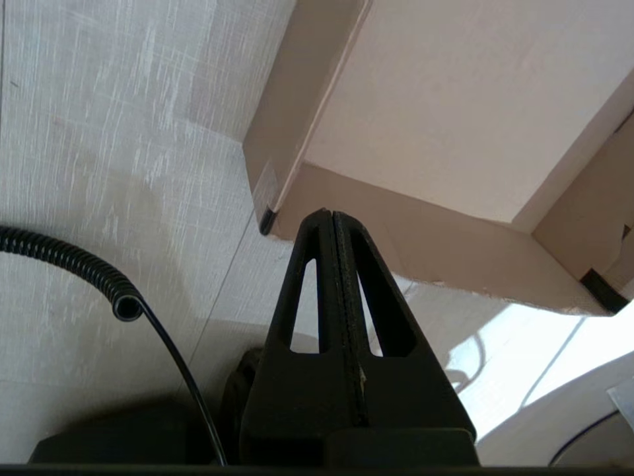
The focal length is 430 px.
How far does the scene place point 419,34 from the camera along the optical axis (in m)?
0.321

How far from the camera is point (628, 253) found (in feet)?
1.145

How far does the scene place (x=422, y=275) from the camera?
0.294 m

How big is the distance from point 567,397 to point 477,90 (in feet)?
1.827

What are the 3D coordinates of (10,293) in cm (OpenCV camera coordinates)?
(-28.8, 5.2, 38.4)

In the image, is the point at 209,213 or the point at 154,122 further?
the point at 209,213

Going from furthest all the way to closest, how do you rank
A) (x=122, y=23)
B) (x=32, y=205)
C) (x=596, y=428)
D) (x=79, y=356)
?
(x=596, y=428), (x=79, y=356), (x=32, y=205), (x=122, y=23)

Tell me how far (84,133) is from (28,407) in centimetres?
36.6

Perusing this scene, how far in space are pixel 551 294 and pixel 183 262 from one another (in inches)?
12.59

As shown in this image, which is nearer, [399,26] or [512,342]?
[399,26]

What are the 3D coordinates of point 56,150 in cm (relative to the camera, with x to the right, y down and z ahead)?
(-19.9, -6.7, 31.5)

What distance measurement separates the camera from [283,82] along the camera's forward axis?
0.900 ft

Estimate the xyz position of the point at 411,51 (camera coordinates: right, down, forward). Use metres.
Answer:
(0.070, -0.141, 0.328)

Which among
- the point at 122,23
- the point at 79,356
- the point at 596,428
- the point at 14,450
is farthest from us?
the point at 596,428

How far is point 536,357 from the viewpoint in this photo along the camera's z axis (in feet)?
1.963

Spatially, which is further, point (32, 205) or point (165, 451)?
point (165, 451)

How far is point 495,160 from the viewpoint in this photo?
40.3 centimetres

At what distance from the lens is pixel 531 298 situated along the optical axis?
0.331 metres

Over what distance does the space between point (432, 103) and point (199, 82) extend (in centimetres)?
18.6

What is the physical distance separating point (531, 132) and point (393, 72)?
14.6 centimetres

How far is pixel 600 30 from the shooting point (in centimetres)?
34.3

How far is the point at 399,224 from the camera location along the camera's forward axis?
34.8 centimetres

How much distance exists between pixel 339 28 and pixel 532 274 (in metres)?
0.271
